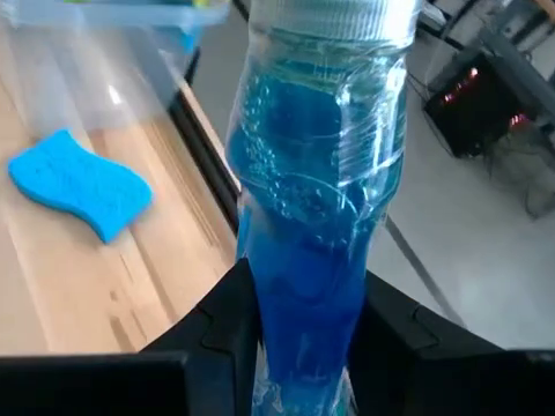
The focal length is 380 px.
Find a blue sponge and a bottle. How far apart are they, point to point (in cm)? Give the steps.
Blue sponge: pixel (76, 183), depth ~ 32.7 cm
Bottle: pixel (316, 139), depth ~ 7.2 cm
Gap across the image ~ 17.5 cm
Depth gap = 32.7 - 7.2 = 25.5 cm
Total distance = sqrt(gap across the image**2 + depth gap**2) = sqrt(17.5**2 + 25.5**2) = 30.9 cm
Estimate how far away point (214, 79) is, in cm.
194.0
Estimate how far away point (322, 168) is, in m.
0.07
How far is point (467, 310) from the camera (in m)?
1.80
